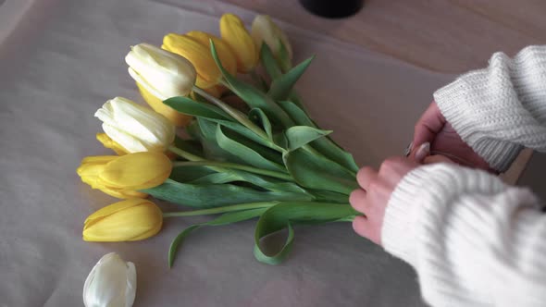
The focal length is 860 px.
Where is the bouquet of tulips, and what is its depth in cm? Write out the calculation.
Pixel: (217, 141)
Opposite edges: (97, 139), (347, 153)
Size in the image = √((347 - 97)² + (153 - 139)²) = 250 px
True size ≈ 23.9 cm
Depth = focal length × true size / size in the image = 860 × 23.9 / 250 = 82.2 cm
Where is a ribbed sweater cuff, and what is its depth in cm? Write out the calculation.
Pixel: (403, 216)
Opposite edges: (396, 256), (413, 170)
Size in the image = √((413 - 396)² + (256 - 170)²) = 88 px
True size ≈ 7.0 cm
Depth = focal length × true size / size in the image = 860 × 7.0 / 88 = 68.4 cm
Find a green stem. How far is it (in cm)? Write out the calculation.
Pixel: (234, 167)
Opposite edges: (174, 162), (292, 178)
Size in the image = √((292 - 174)² + (178 - 162)²) = 119 px
True size ≈ 11.3 cm
Depth = focal length × true size / size in the image = 860 × 11.3 / 119 = 81.7 cm
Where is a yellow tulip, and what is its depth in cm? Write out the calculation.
Pixel: (125, 173)
Opposite edges: (79, 175), (170, 170)
Size in the image = √((170 - 79)² + (175 - 170)²) = 91 px
True size ≈ 8.3 cm
Depth = focal length × true size / size in the image = 860 × 8.3 / 91 = 78.4 cm
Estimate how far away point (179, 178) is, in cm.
83.5
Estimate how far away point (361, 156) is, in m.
0.908
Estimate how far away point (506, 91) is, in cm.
79.0
